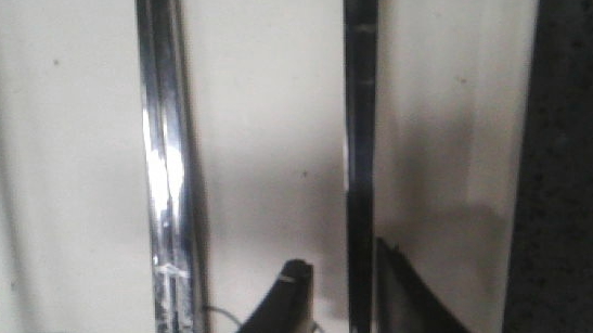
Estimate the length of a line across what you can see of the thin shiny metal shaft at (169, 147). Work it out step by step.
Real size: about 1.1 cm
Edges: (146, 149), (188, 146)
Apparent size = sqrt((188 - 146)^2 + (149 - 146)^2) = 42 px
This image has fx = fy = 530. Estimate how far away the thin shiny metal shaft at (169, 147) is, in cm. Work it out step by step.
Distance from the camera = focal length * real size / apparent size = 530 * 1.1 / 42 = 13.9 cm
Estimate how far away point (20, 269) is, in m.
0.148
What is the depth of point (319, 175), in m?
0.131
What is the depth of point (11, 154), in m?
0.140
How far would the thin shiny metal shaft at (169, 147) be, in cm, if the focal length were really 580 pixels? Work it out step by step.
Distance from the camera = focal length * real size / apparent size = 580 * 1.1 / 42 = 15.2 cm
